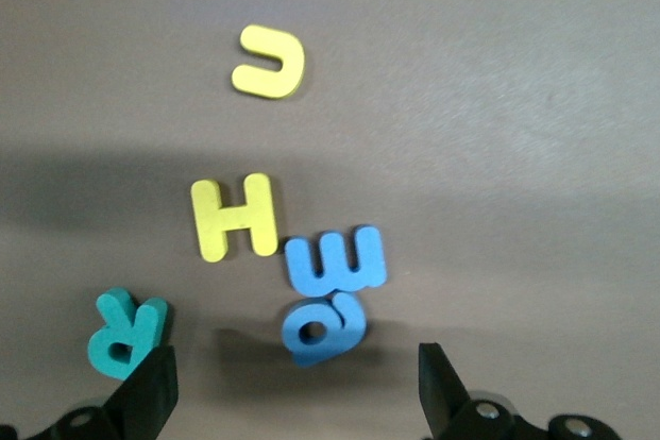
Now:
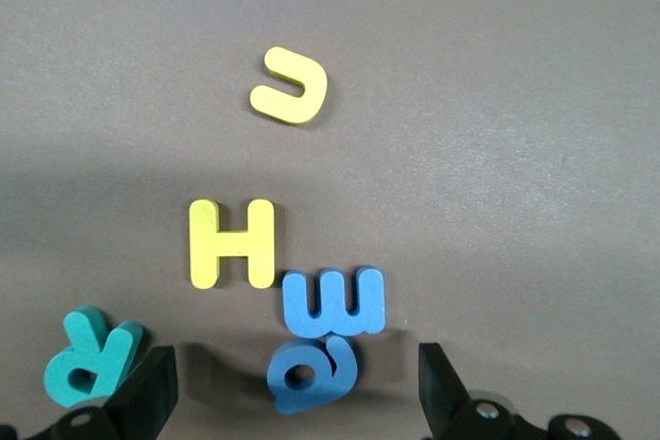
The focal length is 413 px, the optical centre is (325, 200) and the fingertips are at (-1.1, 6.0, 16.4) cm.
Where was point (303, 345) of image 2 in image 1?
[312, 304]
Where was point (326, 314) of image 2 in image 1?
[329, 273]
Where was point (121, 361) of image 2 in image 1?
[151, 333]
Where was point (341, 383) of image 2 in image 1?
[351, 334]
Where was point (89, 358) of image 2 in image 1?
[123, 333]
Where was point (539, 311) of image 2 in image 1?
[537, 250]
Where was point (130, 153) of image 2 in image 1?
[130, 145]
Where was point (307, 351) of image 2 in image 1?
[316, 308]
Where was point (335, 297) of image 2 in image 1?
[336, 256]
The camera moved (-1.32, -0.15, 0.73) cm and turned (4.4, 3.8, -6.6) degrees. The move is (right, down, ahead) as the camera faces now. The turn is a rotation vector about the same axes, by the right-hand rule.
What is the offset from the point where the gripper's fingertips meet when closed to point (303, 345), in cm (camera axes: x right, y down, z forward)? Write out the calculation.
Match in image 1: (312, 304)
Lens distortion: small
Without the rotation = (312, 304) rotated by (-4.4, -3.8, 6.6) degrees = (270, 335)
Disparity in x = 270 − 303 = -33 px
Pixels from centre = 270 − 325 = -55 px
Depth = (focal length × move right − pixels from centre × move ahead) / disparity = (413 × (-1.32) − (-55) × 0.73) / (-33) = (-545.16 − (-40.15)) / (-33) = -505.01 / (-33) = 15.3 cm
Right of the camera = (x − centre x) × depth / focal length = (303 − 325) × 15.3 / 413 = -0.8 cm
Down from the camera = (y − centre y) × depth / focal length = (345 − 200) × 15.3 / 413 = 5.4 cm
From the fingertips = (right, down, depth) − fingertips = (-0.8, 5.4, 15.3) − (-1.1, 6.0, 16.4) = (0.3, -0.6, -1.1) cm
Between the fingers? yes
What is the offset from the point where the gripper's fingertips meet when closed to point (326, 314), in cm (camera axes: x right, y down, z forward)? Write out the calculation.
Match in image 1: (329, 273)
Lens distortion: small
Without the rotation = (329, 273) rotated by (-4.4, -3.8, 6.6) degrees = (291, 305)
Disparity in x = 291 − 326 = -35 px
Pixels from centre = 291 − 325 = -34 px
Depth = (focal length × move right − pixels from centre × move ahead) / disparity = (413 × (-1.32) − (-34) × 0.73) / (-35) = (-545.16 − (-24.82)) / (-35) = -520.34 / (-35) = 14.9 cm
Right of the camera = (x − centre x) × depth / focal length = (326 − 325) × 14.9 / 413 = 0.0 cm
Down from the camera = (y − centre y) × depth / focal length = (314 − 200) × 14.9 / 413 = 4.1 cm
From the fingertips = (right, down, depth) − fingertips = (0.0, 4.1, 14.9) − (-1.1, 6.0, 16.4) = (1.1, -1.9, -1.5) cm
Between the fingers? no
